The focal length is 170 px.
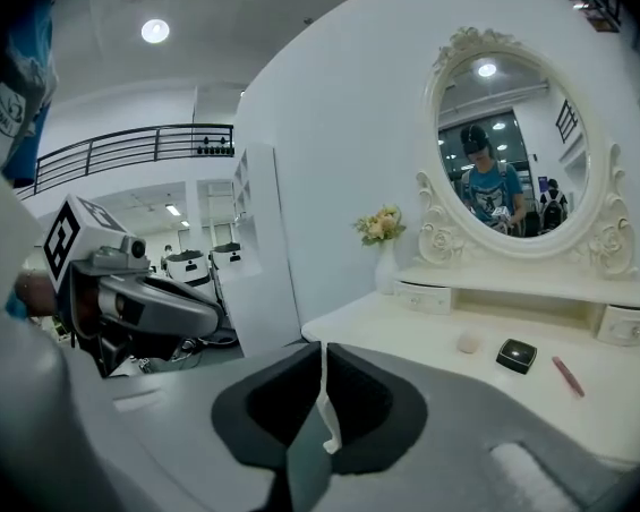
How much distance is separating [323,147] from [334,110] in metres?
0.216

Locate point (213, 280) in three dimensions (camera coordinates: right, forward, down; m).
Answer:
(-1.722, 2.502, 0.384)

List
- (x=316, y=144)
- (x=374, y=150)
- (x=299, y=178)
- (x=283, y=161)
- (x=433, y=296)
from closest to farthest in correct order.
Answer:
(x=433, y=296), (x=374, y=150), (x=316, y=144), (x=299, y=178), (x=283, y=161)

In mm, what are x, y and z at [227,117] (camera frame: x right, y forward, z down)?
(-2138, 3046, -3195)

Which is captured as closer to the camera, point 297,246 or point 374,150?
point 374,150

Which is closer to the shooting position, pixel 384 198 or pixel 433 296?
pixel 433 296

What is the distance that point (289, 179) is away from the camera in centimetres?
128.3

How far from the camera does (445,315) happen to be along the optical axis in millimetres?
379

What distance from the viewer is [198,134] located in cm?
280.9

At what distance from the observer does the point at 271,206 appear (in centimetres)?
144.4

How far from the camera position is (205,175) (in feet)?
9.459

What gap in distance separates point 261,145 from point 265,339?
5.814 feet

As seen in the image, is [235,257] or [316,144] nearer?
[316,144]

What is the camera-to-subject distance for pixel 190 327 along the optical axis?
0.349 feet

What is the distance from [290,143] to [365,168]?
2.590 feet

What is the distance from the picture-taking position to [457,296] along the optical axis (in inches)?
15.58

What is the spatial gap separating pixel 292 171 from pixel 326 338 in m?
1.198

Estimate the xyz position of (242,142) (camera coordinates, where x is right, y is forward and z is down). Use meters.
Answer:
(-1.197, 2.265, -1.770)

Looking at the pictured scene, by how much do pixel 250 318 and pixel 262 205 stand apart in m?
0.983

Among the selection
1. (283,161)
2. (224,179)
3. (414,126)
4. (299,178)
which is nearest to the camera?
(414,126)

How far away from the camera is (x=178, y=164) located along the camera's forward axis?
2586 millimetres

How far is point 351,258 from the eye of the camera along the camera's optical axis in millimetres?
885

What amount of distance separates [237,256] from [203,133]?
3.000 m
